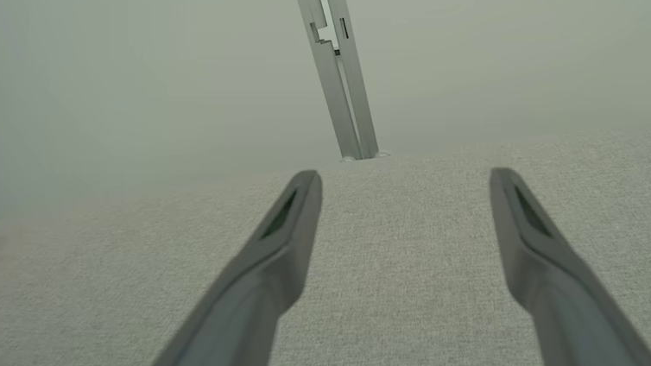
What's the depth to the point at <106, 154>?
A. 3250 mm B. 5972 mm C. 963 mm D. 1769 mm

C.

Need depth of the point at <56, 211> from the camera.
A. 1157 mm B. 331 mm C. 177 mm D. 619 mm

D.

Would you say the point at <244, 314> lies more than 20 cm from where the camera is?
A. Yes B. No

B.

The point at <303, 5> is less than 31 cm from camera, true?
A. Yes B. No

B.

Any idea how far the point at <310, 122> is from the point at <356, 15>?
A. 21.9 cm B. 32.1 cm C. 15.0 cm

A.

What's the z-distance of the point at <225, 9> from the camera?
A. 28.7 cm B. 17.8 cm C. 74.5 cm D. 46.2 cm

C.

